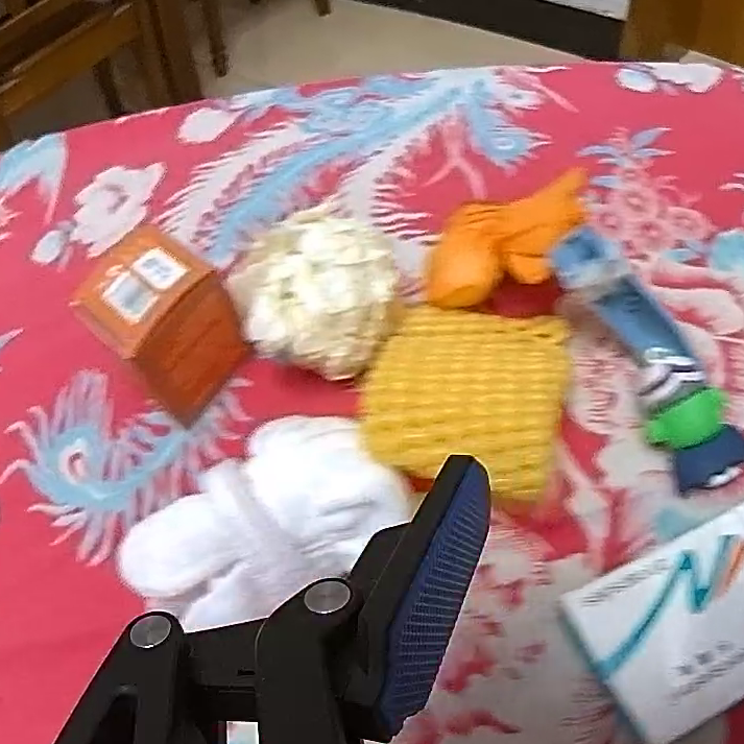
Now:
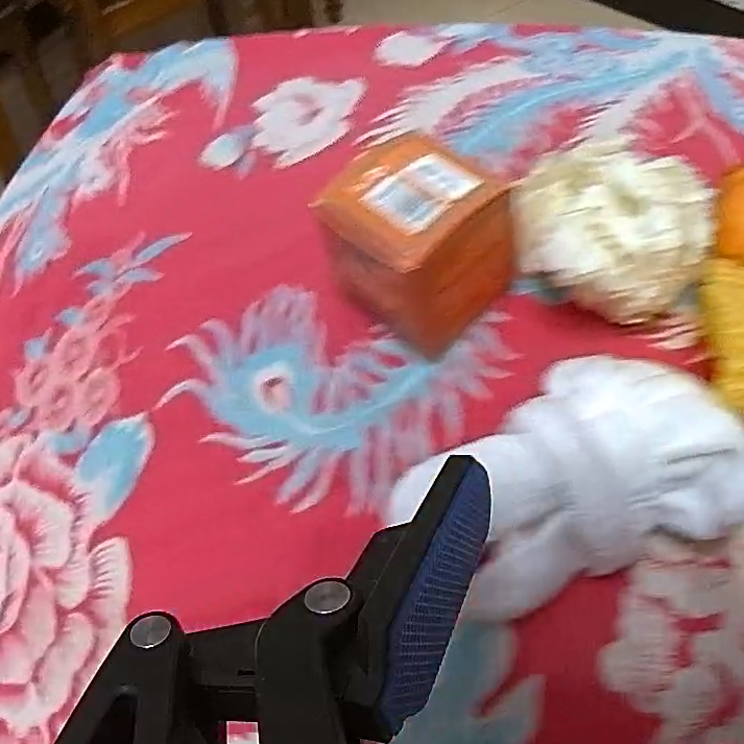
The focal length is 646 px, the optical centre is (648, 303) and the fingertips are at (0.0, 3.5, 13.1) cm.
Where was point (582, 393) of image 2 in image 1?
[261, 454]
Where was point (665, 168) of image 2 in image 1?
[352, 229]
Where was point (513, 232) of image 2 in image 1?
[233, 307]
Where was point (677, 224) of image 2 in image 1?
[356, 284]
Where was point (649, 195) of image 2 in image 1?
[330, 260]
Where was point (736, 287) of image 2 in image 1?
[421, 336]
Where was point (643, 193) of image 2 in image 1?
[324, 258]
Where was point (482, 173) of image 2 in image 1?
[192, 260]
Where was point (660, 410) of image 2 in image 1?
[316, 466]
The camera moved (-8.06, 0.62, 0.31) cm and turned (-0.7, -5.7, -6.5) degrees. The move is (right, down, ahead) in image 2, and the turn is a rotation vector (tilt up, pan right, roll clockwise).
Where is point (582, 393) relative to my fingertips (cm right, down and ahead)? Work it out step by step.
In image 1: (261, 454)
Lens distortion: too large to triangulate
Depth by eye ~ 16.4 cm
Right of the camera = (x - centre x) * depth / focal length = (582 - 648) * 16.4 / 646 = -1.7 cm
Down from the camera = (y - centre y) * depth / focal length = (393 - 303) * 16.4 / 646 = 2.3 cm
Offset = (right, down, depth) - fingertips = (-1.7, 2.3, 16.4) - (0.0, 3.5, 13.1) = (-1.7, -1.2, 3.3) cm
Would the fingertips close on that exact spot? no
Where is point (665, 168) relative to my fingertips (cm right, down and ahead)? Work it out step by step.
In image 1: (352, 229)
Lens distortion: too large to triangulate
Depth by eye ~ 20.0 cm
Right of the camera = (x - centre x) * depth / focal length = (665 - 648) * 20.0 / 646 = 0.5 cm
Down from the camera = (y - centre y) * depth / focal length = (168 - 303) * 20.0 / 646 = -4.2 cm
Offset = (right, down, depth) - fingertips = (0.5, -4.2, 20.0) - (0.0, 3.5, 13.1) = (0.5, -7.7, 6.9) cm
Would the fingertips close on that exact spot? no
